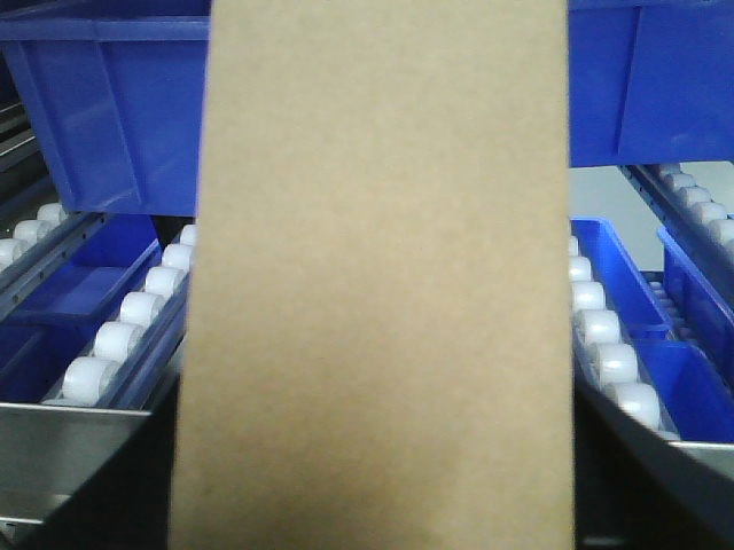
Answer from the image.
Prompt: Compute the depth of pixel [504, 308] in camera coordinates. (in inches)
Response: Depth: 3.0 inches.

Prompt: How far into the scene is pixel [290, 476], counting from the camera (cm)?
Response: About 7.4 centimetres from the camera.

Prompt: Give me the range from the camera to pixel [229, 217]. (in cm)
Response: It's about 7.8 centimetres away.

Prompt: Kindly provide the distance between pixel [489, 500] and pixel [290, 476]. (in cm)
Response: Just about 2.6 centimetres.

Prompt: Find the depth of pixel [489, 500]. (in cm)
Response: Somewhere near 7.5 centimetres.

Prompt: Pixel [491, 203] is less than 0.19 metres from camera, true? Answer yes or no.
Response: Yes.

